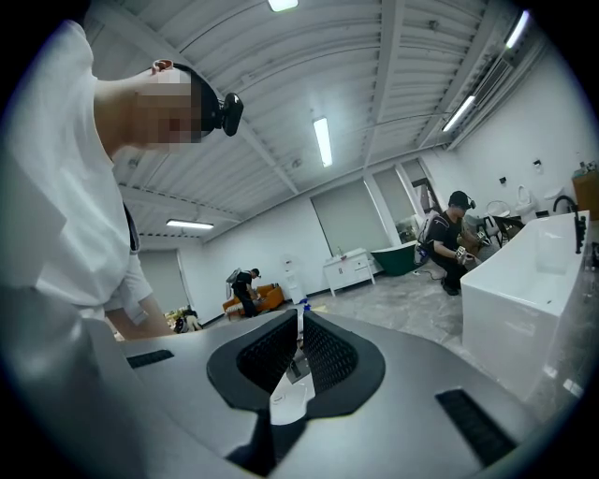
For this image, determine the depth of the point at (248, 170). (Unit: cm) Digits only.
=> 229.8
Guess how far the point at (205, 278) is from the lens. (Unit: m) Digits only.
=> 4.031
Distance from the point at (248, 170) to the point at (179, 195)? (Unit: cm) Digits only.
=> 139.3
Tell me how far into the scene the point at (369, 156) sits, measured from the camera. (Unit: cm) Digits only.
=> 272.6
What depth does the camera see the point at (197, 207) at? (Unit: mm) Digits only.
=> 2548
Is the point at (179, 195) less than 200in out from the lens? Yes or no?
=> yes
